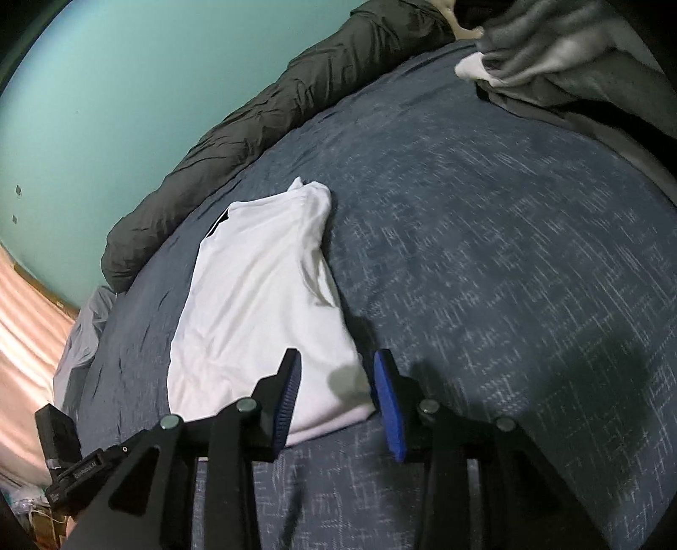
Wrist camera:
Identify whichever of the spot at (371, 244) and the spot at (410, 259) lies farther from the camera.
spot at (371, 244)

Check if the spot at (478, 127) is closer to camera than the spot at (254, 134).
Yep.

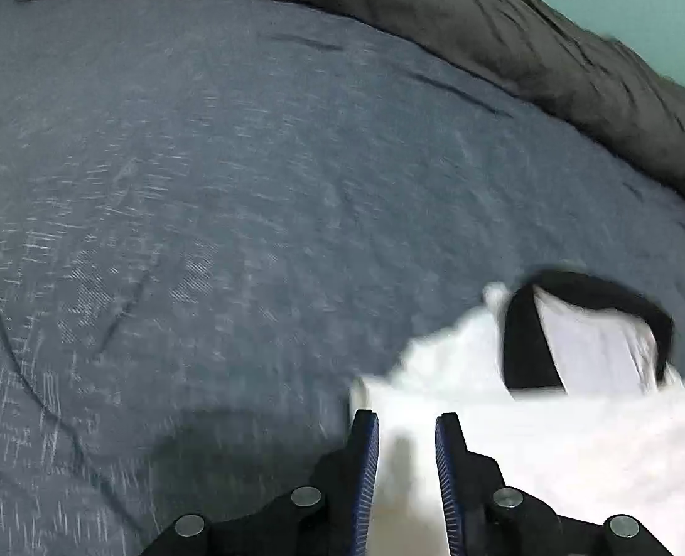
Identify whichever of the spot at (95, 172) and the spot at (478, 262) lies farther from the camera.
spot at (478, 262)

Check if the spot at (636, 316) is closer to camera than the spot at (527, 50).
Yep.

